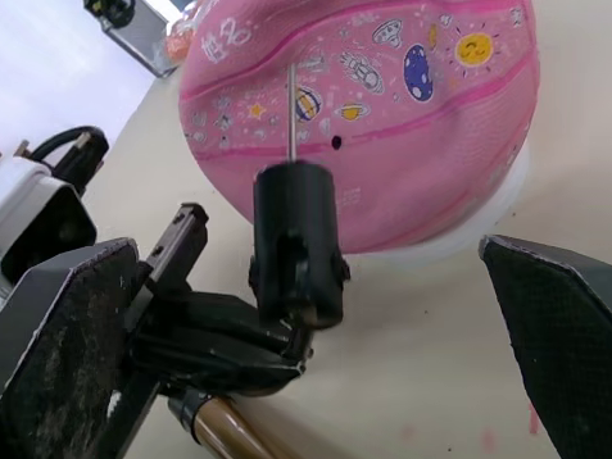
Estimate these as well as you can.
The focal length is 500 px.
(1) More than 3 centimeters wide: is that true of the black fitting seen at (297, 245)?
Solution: no
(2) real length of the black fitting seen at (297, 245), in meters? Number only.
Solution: 0.04
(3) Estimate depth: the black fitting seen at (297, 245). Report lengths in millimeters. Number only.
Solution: 106
